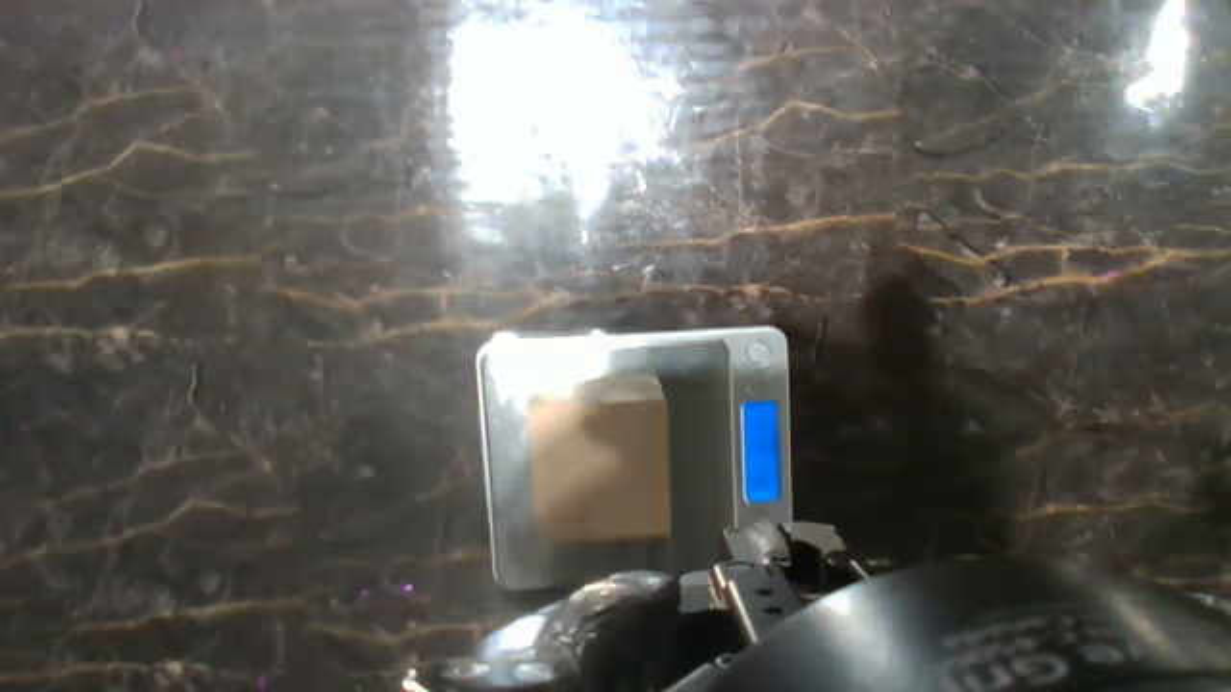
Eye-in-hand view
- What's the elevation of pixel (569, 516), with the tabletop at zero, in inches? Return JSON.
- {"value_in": 2.7}
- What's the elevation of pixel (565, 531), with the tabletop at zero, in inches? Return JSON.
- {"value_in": 2.7}
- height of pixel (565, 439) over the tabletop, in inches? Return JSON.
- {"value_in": 2.8}
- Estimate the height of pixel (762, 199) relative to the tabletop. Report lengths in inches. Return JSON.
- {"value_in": 0.0}
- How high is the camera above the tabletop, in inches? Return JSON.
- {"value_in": 14.1}
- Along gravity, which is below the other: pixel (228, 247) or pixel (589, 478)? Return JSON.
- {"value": "pixel (228, 247)"}
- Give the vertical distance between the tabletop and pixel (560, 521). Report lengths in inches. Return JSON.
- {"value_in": 2.7}
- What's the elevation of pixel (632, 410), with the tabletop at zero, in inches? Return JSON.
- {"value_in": 2.8}
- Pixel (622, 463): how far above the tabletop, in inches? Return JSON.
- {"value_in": 2.8}
